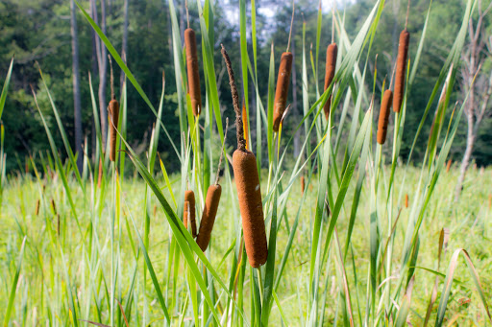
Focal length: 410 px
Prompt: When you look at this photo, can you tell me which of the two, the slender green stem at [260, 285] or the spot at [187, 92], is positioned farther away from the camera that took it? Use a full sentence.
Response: As for the slender green stem at [260, 285] and the spot at [187, 92], the farther away is the spot at [187, 92].

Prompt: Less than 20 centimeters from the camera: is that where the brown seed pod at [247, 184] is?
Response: No.

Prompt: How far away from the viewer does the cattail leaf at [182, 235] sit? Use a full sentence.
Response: The camera is separated from the cattail leaf at [182, 235] by 54 centimeters.

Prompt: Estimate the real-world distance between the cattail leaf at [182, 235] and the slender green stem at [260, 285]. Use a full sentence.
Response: Going straight from the cattail leaf at [182, 235] to the slender green stem at [260, 285] covers 15 centimeters.

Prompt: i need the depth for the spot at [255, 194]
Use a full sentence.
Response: Relative to the camera, the spot at [255, 194] sits at a depth of 50 centimeters.

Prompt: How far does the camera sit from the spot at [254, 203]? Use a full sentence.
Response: In camera coordinates, the spot at [254, 203] has a depth of 51 centimeters.

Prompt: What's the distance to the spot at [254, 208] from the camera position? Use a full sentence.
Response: The spot at [254, 208] is at a depth of 51 centimeters.

